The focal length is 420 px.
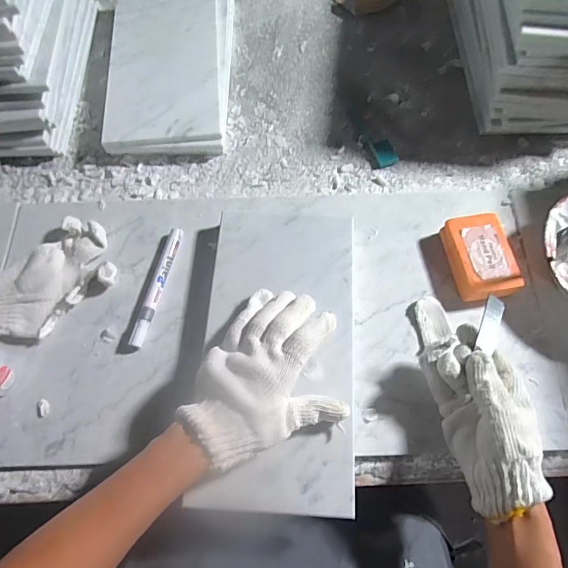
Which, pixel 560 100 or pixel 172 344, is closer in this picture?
pixel 172 344

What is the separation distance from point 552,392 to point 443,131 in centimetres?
36.1

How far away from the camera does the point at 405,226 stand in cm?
50.9

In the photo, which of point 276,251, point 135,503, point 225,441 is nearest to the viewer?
point 135,503

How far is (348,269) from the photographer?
1.489 feet

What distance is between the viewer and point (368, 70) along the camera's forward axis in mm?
627

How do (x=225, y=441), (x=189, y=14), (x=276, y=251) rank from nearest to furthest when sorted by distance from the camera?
(x=225, y=441)
(x=276, y=251)
(x=189, y=14)

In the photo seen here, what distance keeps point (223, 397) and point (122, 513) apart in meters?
0.108

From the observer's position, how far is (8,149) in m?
0.532

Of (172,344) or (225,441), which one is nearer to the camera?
(225,441)

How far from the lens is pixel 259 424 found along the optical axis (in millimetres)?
344

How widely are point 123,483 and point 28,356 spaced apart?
225 mm

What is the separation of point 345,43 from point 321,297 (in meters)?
0.443

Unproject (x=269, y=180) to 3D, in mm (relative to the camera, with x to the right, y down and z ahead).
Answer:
(-20, -136, 551)

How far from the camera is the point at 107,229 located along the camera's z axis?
0.511 m

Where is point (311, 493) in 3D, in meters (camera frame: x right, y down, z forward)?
(0.024, 0.186, 0.371)

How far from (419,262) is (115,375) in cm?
35.9

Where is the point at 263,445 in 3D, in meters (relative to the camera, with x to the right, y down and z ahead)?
(-0.017, 0.133, 0.345)

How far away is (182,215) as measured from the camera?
522 mm

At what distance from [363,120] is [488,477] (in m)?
0.459

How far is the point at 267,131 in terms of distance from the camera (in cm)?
58.4

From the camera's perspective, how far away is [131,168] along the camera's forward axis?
0.562 m

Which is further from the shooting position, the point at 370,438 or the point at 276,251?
the point at 276,251
